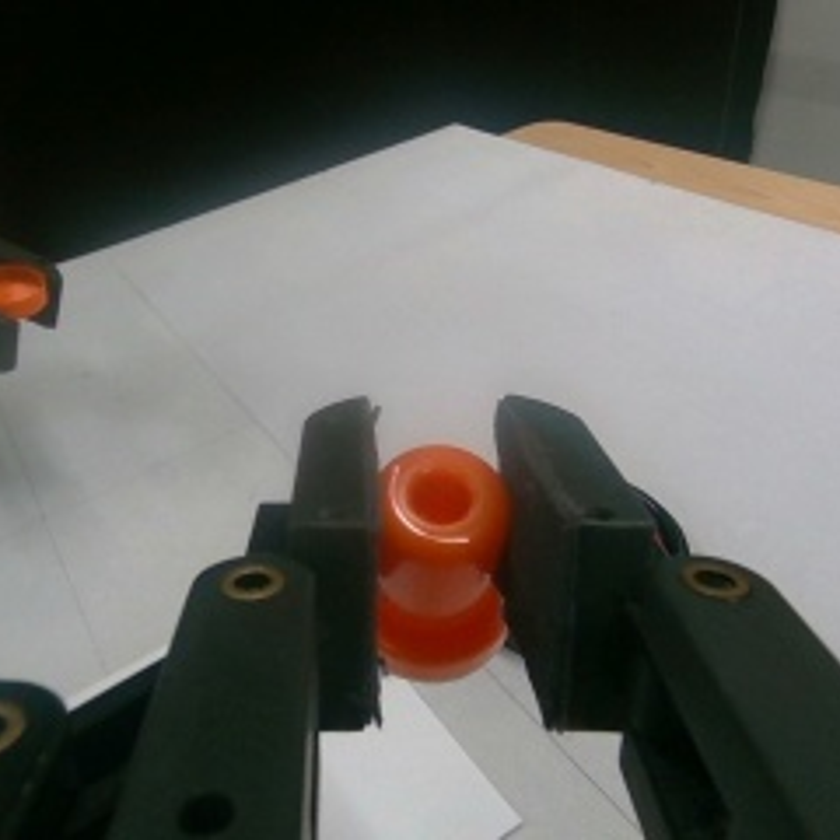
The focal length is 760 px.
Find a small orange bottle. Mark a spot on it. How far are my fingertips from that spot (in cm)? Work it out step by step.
Where the fingertips would meet: at (429, 463), depth ≈ 11.2 cm
Small orange bottle: at (446, 498), depth ≈ 9.4 cm
Ahead = object depth − fingertip depth = 9.4 − 11.2 = -1.8 cm
Right of the fingertips ≈ 0.1 cm
Down from the fingertips ≈ 0.3 cm
Distance = √(ahead² + right² + down²) = √((-1.8)² + 0.1² + 0.3²) = 1.8 cm
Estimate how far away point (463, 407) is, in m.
0.31
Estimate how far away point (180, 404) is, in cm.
34.5
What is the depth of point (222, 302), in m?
0.42
